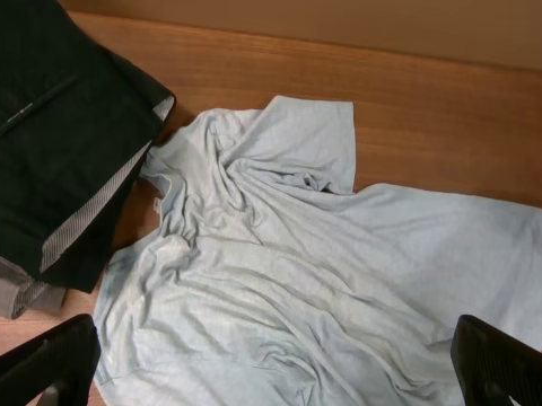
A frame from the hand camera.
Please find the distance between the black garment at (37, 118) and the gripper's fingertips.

about 0.354 m

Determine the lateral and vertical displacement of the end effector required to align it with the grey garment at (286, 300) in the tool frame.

right by 0.010 m, then down by 0.229 m

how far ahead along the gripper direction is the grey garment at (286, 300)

about 0.277 m

